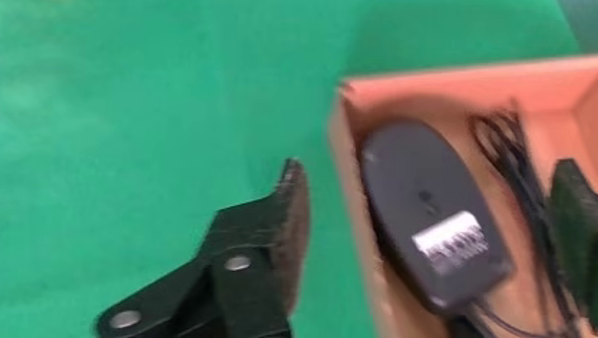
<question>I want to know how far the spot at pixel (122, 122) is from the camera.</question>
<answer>0.358m</answer>
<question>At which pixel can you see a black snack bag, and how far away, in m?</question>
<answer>I'd need a view that shows the black snack bag, and this one doesn't.</answer>
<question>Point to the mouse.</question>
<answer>(429, 211)</answer>
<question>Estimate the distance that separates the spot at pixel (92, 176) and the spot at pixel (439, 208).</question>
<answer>0.181m</answer>
